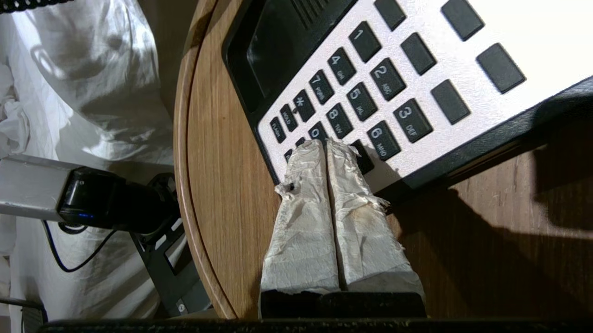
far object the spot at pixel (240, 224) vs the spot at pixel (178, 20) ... the spot at pixel (178, 20)
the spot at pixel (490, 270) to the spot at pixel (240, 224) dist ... 19 cm
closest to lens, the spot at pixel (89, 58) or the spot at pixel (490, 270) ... the spot at pixel (490, 270)
